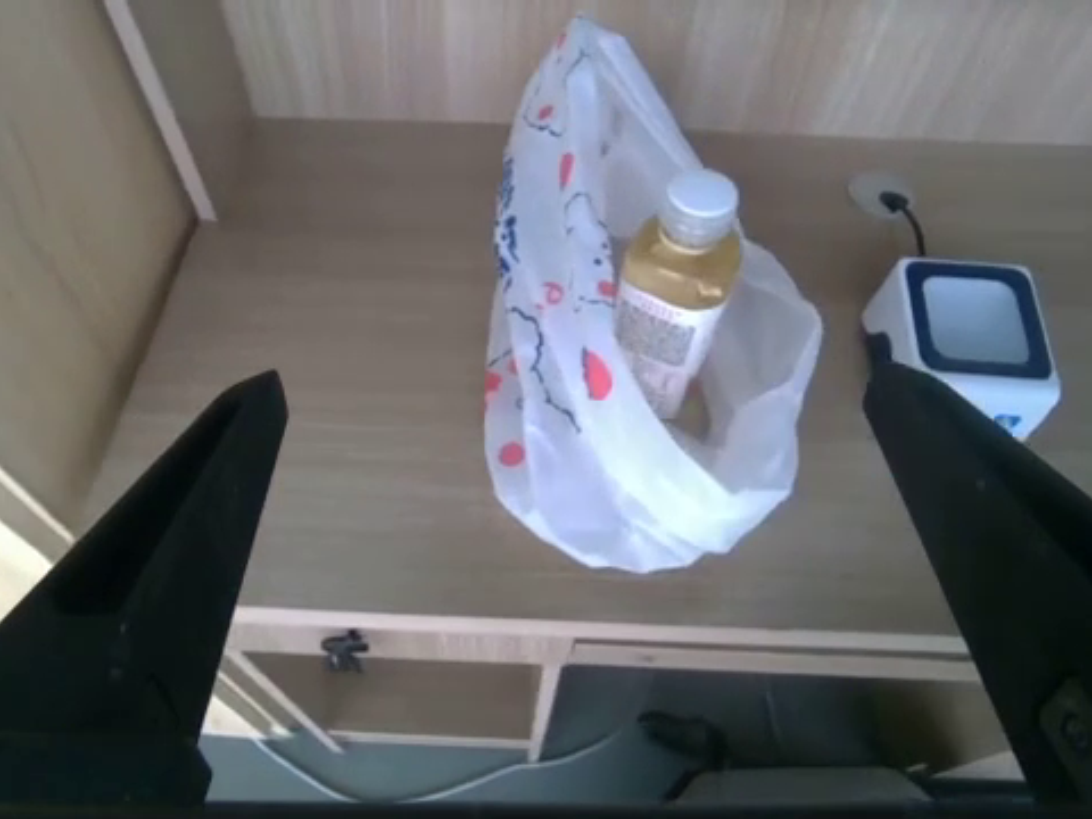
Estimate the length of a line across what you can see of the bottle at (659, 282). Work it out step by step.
Physical size ≈ 6.1 cm
Edge pixels: (621, 268), (723, 308)
Size in the image = √((723 − 621)² + (308 − 268)²) = 110 px
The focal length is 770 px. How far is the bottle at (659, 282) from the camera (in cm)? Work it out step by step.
Distance from the camera = focal length × physical size ÷ size in the image = 770 × 6.1 ÷ 110 = 42.7 cm
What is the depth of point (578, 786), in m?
1.055
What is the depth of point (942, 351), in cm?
49.6
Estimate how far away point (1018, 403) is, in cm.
49.0
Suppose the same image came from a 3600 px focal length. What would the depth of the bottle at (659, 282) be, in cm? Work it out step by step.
Distance from the camera = focal length × physical size ÷ size in the image = 3600 × 6.1 ÷ 110 = 199.6 cm
